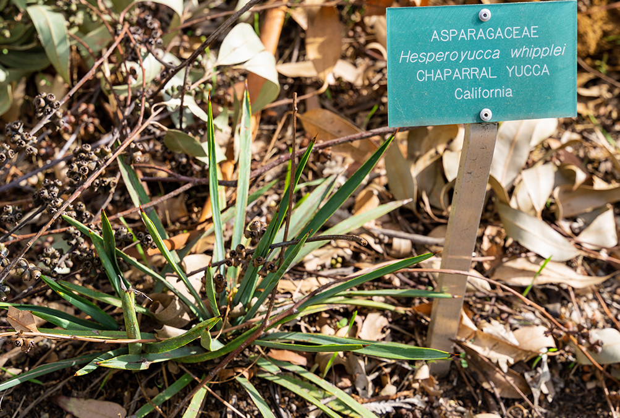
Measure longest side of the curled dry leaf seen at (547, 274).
10.5 cm

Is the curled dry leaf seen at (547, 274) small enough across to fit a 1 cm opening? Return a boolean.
false

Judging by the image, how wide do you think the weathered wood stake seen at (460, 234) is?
2.0 cm

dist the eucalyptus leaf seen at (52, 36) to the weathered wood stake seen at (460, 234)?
37.9 cm

